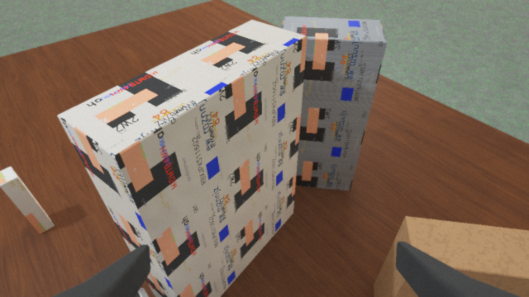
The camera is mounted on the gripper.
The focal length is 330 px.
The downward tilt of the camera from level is 42 degrees.
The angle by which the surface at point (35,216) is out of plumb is 0 degrees.
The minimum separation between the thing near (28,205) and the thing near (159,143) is 167 mm.
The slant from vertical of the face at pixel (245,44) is 90 degrees.
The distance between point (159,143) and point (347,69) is 213 mm.
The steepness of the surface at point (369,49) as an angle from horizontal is 90 degrees.
